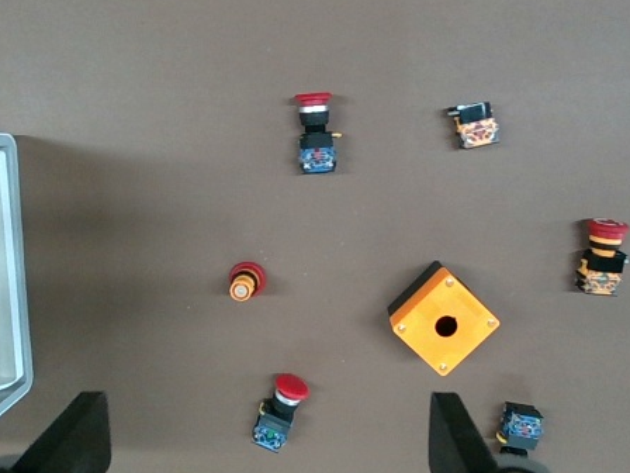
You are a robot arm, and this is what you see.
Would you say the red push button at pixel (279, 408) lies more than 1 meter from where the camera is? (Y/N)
N
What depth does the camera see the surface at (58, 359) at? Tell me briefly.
The depth is 0.611 meters.
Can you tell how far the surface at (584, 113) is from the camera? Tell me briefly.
Looks like 0.544 meters.
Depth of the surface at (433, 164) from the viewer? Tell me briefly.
About 0.558 meters from the camera.
